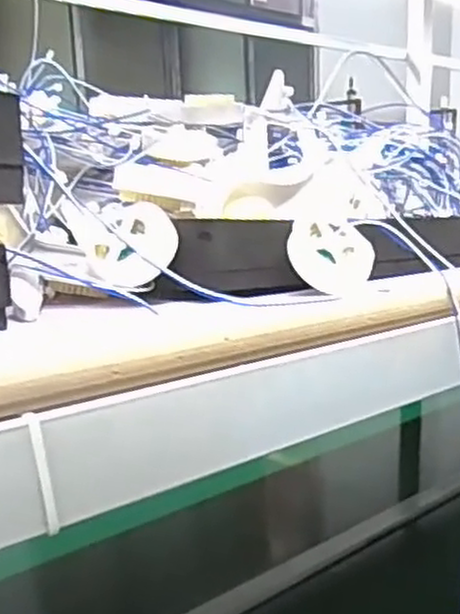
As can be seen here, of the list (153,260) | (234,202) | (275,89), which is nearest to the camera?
(153,260)

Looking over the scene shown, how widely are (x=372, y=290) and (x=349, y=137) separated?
20.3 centimetres

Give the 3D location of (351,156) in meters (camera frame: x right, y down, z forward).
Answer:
(0.086, -0.105, 0.522)

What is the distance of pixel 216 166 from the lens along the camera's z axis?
44.8 cm

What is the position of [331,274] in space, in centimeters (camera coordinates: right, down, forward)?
(5.1, -1.6, 36.7)

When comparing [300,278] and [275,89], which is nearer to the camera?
[300,278]

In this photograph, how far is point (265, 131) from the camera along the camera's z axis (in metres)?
0.473

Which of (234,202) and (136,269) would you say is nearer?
(136,269)

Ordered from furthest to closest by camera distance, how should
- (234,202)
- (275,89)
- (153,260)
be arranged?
(275,89) > (234,202) > (153,260)

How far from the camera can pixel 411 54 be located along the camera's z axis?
5.855 ft

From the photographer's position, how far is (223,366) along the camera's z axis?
28.4 cm

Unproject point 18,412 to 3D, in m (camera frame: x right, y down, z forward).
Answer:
(-0.067, 0.034, 0.234)

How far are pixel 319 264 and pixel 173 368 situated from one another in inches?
4.98

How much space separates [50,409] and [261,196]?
0.684ft

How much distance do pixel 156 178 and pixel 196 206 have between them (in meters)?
0.028

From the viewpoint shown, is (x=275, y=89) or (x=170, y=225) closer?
(x=170, y=225)

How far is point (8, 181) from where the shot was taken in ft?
0.962

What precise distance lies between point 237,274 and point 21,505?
170mm

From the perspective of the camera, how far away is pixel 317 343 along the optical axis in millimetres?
318

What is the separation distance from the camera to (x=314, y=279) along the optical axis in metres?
0.368

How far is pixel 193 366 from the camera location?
0.274 meters

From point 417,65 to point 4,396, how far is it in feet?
5.727

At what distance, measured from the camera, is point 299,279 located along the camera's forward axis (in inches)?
14.72
